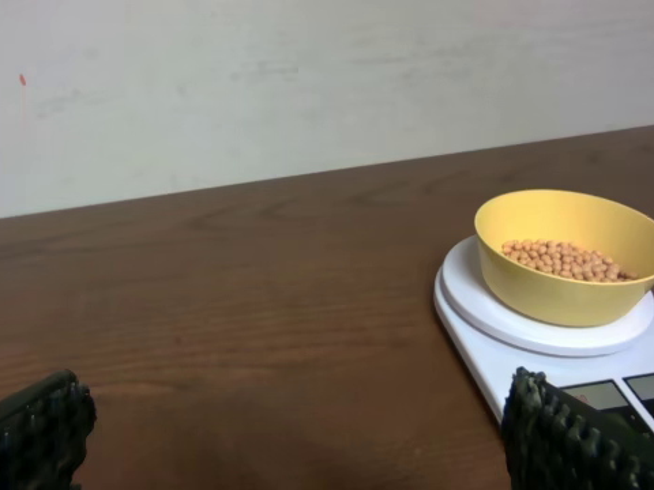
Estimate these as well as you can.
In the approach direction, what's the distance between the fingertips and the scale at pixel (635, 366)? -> 0.138 m
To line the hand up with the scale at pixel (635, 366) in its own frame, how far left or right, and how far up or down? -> right by 0.206 m and down by 0.112 m
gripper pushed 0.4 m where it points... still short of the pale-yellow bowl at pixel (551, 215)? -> no
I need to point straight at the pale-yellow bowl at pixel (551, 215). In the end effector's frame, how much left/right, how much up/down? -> right by 0.190 m and down by 0.054 m
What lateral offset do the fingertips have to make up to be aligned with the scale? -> right by 0.206 m
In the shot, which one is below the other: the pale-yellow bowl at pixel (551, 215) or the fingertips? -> the fingertips
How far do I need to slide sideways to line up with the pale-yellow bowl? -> right by 0.190 m
